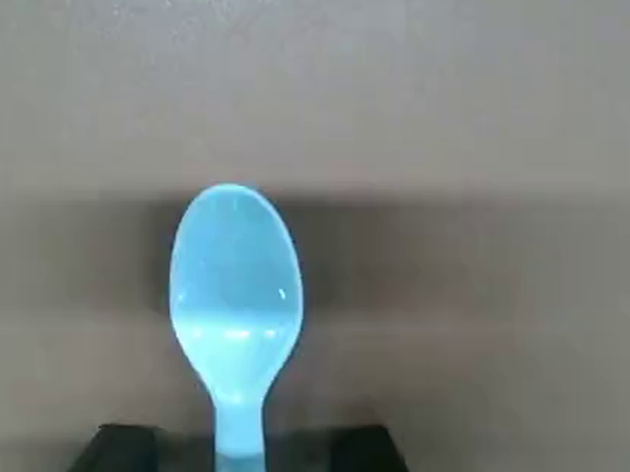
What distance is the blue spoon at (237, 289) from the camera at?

0.135 m

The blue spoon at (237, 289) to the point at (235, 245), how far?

0.010 m

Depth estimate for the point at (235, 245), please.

0.135 m

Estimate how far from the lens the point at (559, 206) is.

0.144 m

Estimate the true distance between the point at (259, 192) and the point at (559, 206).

0.072 m

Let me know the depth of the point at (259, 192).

0.139 m

